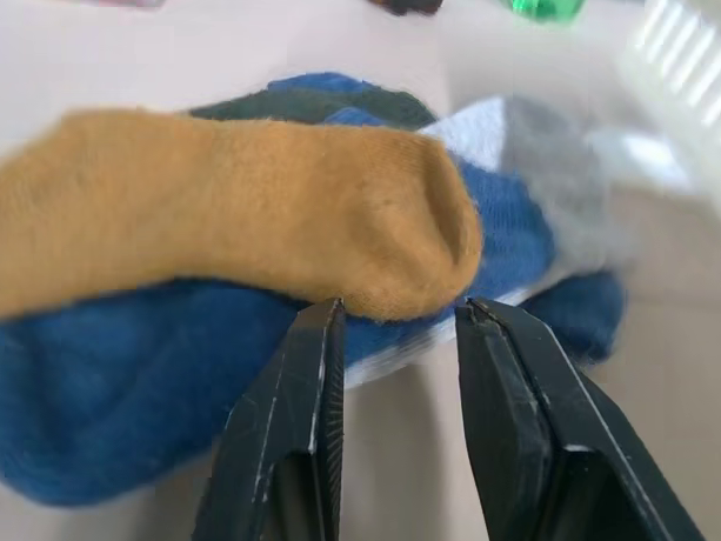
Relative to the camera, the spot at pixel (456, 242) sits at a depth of 11.2 cm.
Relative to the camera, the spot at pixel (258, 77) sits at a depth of 23.2 cm.
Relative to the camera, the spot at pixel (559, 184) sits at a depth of 16.5 cm.
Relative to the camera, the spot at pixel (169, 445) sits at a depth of 9.1 cm.
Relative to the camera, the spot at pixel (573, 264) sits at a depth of 13.6 cm.
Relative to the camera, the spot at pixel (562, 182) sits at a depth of 16.6 cm.
